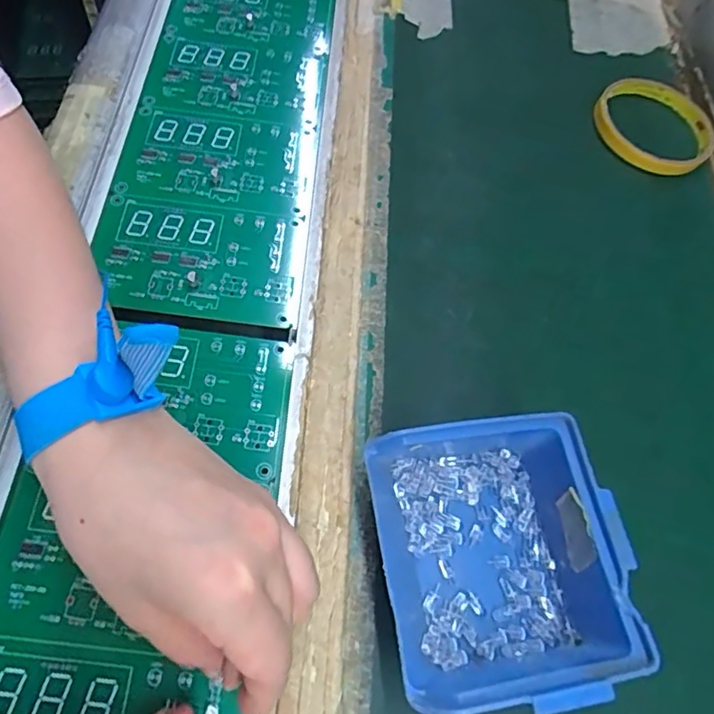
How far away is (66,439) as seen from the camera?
205 millimetres

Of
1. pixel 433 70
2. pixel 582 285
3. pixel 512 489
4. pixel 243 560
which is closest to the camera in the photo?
pixel 243 560

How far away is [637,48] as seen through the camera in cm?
46.5

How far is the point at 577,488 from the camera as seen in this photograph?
0.867ft

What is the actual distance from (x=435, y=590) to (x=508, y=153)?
281 millimetres

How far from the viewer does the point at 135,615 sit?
21.5 cm

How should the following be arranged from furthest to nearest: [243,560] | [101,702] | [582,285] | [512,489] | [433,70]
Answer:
[433,70], [582,285], [512,489], [101,702], [243,560]

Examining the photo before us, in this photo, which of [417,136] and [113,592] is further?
[417,136]

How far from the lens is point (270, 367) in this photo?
314mm

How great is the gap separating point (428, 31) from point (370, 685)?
441mm

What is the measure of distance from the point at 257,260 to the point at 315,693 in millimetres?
220

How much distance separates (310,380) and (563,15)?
398 mm

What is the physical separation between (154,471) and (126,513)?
0.055ft

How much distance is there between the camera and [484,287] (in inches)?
13.67

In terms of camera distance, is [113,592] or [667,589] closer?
[113,592]

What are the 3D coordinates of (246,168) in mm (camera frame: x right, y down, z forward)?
(-74, -126, 362)

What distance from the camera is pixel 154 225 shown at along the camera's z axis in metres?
0.335

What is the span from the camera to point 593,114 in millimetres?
425

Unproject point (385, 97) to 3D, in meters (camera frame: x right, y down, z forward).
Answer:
(0.019, -0.187, 0.394)

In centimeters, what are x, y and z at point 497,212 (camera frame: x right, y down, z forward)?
(9.0, -9.6, 37.5)

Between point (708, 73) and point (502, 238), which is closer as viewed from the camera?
point (502, 238)

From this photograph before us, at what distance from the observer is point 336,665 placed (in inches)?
10.17

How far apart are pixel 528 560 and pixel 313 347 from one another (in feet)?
0.478
